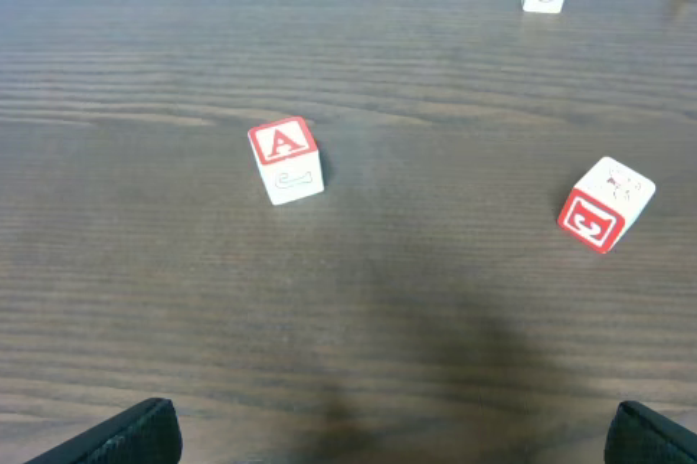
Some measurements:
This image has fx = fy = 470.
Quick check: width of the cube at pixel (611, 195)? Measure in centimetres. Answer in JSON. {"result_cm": 3.1}
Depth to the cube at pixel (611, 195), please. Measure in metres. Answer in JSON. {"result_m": 0.221}
